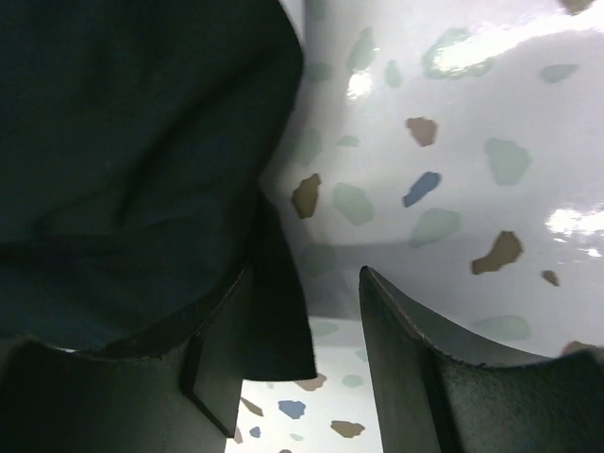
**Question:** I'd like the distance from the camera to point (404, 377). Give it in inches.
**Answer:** It's roughly 3.3 inches from the lens.

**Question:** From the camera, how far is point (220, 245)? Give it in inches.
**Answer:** Point (220, 245) sits about 6.0 inches away.

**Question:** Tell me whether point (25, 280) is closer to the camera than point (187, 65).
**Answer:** nope

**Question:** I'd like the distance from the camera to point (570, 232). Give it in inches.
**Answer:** It's 4.4 inches away.

